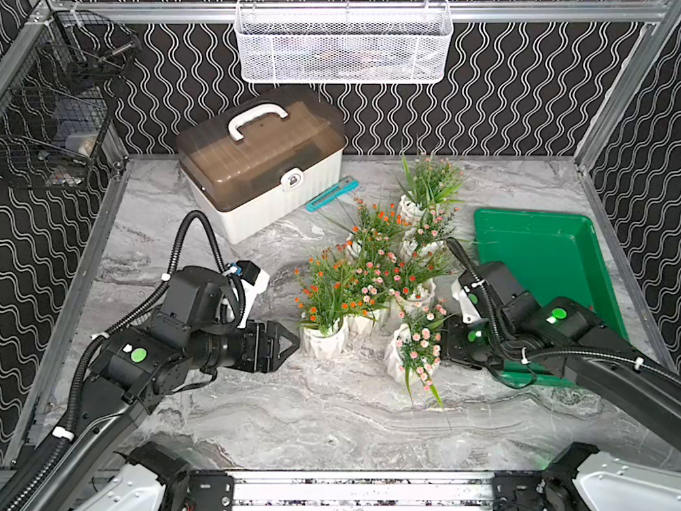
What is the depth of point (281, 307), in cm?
97.1
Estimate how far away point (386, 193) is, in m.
1.155
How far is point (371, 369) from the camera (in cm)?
89.7
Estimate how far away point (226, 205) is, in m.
0.952
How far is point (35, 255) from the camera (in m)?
0.919
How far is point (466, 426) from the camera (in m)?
0.833
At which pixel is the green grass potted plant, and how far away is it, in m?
(432, 180), 1.020 m
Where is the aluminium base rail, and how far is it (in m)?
(198, 501), 0.757 m
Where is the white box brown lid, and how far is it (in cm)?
(244, 166), 92.2 cm
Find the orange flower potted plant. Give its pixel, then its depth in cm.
(326, 302), 80.5 cm
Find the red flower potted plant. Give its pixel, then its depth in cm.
(379, 226), 91.5 cm
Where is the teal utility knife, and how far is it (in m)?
(346, 186), 1.156 m
